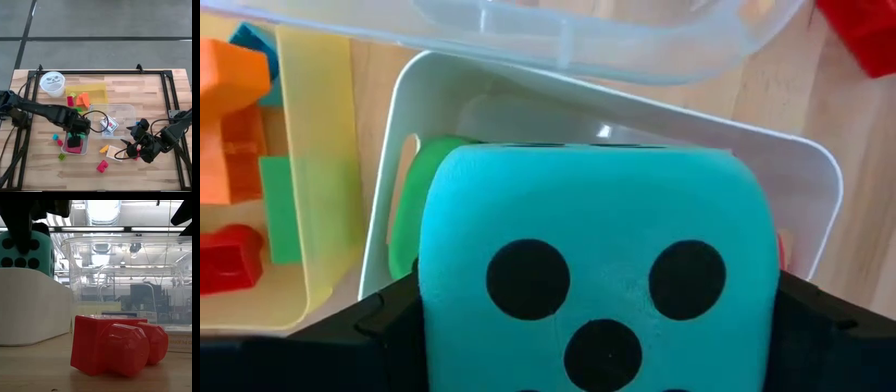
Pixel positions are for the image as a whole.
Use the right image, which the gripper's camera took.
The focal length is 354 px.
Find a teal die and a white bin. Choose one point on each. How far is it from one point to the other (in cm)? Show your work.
Teal die: at (595, 273), depth ≈ 6.9 cm
White bin: at (809, 181), depth ≈ 16.0 cm
Gap in the image plane ≈ 11.2 cm
Depth gap = 16.0 − 6.9 = 9.1 cm
Total distance = √(gap in the image plane² + depth gap²) = √(11.2² + 9.1²) = 14.4 cm
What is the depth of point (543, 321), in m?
0.069
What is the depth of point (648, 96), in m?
0.219
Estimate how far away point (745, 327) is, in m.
0.071
